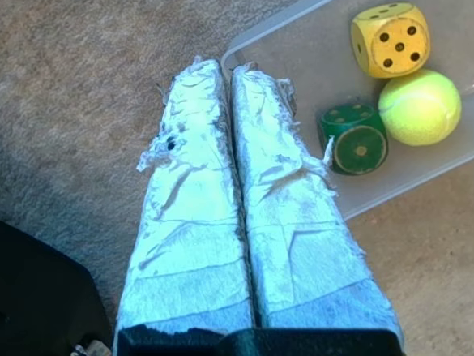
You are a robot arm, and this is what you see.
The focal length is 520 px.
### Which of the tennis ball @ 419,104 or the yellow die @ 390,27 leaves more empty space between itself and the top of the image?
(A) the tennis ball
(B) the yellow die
(A) the tennis ball

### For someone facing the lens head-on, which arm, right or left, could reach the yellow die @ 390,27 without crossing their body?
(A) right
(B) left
(B) left

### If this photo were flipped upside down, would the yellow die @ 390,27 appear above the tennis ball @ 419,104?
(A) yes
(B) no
(B) no

